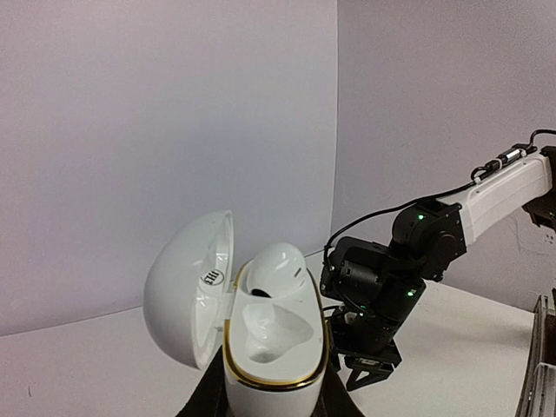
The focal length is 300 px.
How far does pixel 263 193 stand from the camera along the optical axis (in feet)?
2.711

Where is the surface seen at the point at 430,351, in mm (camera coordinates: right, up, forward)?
(304, -280, 456)

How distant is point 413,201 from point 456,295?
0.523m

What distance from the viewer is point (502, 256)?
617 millimetres

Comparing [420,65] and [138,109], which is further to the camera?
[420,65]

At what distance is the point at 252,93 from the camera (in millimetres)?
737

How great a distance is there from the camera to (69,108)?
460 millimetres

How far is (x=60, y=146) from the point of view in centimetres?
46.3

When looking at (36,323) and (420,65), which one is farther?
(420,65)

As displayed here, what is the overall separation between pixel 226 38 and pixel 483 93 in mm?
688

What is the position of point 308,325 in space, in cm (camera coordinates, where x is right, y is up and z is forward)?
(1.0, -3.1, 7.1)

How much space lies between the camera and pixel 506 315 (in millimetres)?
525

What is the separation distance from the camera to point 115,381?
370 millimetres

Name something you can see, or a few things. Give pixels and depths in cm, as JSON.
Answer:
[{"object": "case", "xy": [276, 369], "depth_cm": 6.0}]

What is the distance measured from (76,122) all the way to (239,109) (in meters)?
0.395

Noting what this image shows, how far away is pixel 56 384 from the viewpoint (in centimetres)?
32.8

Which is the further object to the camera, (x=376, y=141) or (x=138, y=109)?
(x=376, y=141)

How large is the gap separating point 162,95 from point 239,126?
8.57 inches
